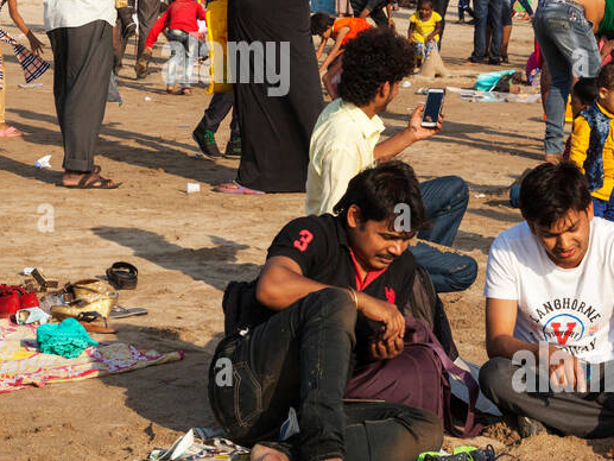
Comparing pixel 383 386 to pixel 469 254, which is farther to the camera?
pixel 469 254

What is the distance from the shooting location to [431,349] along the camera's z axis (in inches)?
202

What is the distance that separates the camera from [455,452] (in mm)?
4983

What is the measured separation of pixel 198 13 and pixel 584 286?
31.0 ft

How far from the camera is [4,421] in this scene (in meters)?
5.38

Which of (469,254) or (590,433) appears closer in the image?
(590,433)

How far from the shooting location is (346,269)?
5.02m

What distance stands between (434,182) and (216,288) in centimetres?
120

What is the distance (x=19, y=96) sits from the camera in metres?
14.0

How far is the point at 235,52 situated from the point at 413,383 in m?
4.62

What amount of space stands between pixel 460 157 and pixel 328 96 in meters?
2.63

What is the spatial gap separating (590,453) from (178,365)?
1.79m

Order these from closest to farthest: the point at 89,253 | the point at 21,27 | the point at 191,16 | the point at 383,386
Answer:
the point at 383,386
the point at 89,253
the point at 21,27
the point at 191,16

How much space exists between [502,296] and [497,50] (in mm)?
11851

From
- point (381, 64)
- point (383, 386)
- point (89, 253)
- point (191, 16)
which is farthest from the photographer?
point (191, 16)

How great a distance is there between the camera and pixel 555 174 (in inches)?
196

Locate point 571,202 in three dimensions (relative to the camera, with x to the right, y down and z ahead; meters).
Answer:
(0.88, -0.09, 4.92)

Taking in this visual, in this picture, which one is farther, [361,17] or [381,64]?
[361,17]

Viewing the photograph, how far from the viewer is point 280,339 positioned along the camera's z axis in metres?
4.85

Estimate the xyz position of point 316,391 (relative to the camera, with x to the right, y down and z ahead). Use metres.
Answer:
(0.03, 0.51, 4.69)

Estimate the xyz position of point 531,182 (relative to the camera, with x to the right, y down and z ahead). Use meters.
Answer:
(0.76, -0.16, 5.00)

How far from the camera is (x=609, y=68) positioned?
7.04 metres

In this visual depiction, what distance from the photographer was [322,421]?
4.70m
